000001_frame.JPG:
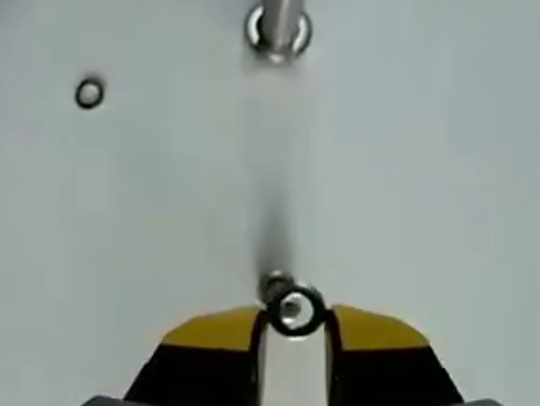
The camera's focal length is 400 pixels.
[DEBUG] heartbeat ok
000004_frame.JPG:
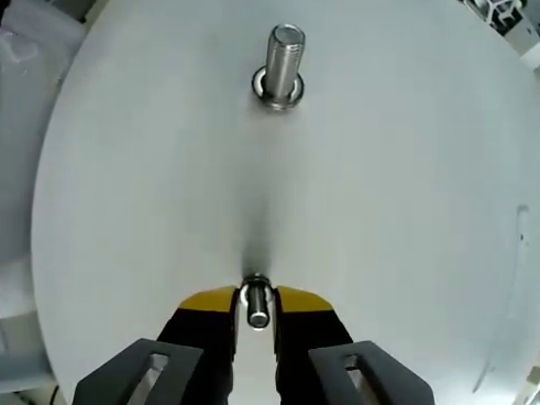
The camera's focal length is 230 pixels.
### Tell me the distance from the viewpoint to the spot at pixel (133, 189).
147 mm

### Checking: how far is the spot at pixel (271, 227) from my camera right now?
152 mm

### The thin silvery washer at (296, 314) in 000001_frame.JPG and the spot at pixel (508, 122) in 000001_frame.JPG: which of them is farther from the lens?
the spot at pixel (508, 122) in 000001_frame.JPG

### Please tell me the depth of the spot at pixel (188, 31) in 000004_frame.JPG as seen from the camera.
163 mm

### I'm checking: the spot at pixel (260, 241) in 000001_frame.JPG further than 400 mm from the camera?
no

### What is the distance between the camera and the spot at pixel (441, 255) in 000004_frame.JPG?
161 mm

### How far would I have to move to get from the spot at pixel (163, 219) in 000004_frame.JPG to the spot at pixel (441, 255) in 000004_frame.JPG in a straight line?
227 mm

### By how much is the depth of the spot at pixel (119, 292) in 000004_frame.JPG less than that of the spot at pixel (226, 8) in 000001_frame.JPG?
75 mm

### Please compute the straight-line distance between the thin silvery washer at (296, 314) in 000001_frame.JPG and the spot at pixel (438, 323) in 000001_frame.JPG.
117 mm

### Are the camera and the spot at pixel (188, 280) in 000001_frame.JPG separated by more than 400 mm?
no

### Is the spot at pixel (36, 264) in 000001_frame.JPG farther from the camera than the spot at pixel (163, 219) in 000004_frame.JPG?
yes

